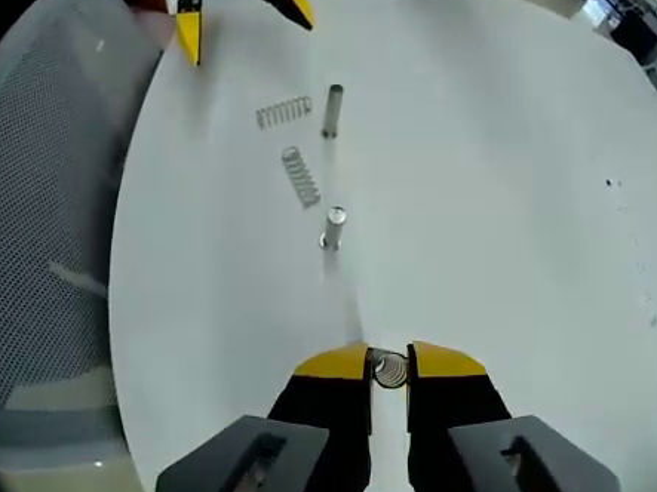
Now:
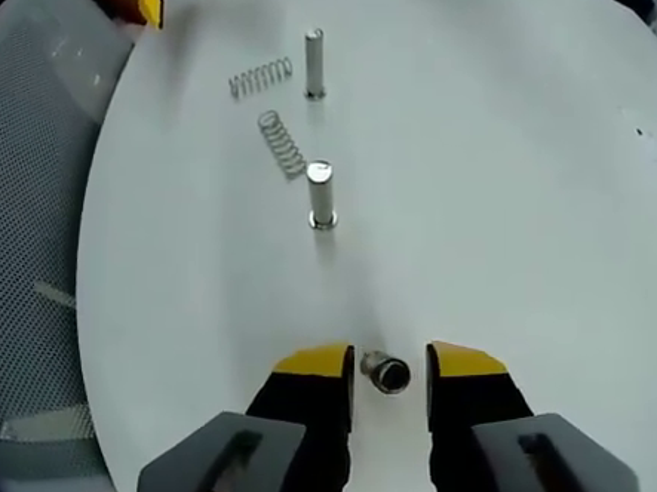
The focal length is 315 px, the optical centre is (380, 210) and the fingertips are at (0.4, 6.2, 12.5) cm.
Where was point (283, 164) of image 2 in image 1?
[301, 193]
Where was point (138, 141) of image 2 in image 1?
[169, 153]
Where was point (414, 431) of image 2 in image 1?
[393, 431]
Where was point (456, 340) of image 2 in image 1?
[436, 342]
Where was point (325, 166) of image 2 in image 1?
[341, 211]
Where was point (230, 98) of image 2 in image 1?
[256, 126]
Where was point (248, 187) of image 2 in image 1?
[270, 209]
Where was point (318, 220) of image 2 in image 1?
[327, 241]
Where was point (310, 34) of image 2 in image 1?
[333, 85]
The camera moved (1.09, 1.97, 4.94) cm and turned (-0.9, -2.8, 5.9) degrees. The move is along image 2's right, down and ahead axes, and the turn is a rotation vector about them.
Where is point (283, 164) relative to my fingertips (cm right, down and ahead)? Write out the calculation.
In image 1: (301, 193)
Lens distortion: small
Without the rotation = (301, 193) rotated by (0.9, 2.8, -5.9) degrees = (316, 196)
Shift in x = 316 - 283 = 33 px
Pixels from centre = 316 - 380 = -64 px
Depth = (focal length · move right - pixels from centre · move ahead) / shift = (315 · 1.09 - (-64) · 4.94) / 33 = (343.35 - (-316.16)) / 33 = 659.51 / 33 = 20.0 cm
Right of the camera ≈ -6.4 cm
Down from the camera ≈ -3.0 cm
From the fingertips = (right, down, depth) - fingertips = (-6.4, -3.0, 20.0) - (0.4, 6.2, 12.5) = (-6.8, -9.2, 7.5) cm
Would closing now pinch that exact spot? no
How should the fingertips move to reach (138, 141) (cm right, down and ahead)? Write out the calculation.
In image 1: (169, 153)
Lens distortion: too large to triangulate
Depth ≈ 19.4 cm
Right of the camera ≈ -19.5 cm
Down from the camera ≈ -5.6 cm
From the fingertips = (right, down, depth) - fingertips = (-19.5, -5.6, 19.4) - (0.4, 6.2, 12.5) = (-19.9, -11.8, 6.9) cm
Would closing now pinch that exact spot? no
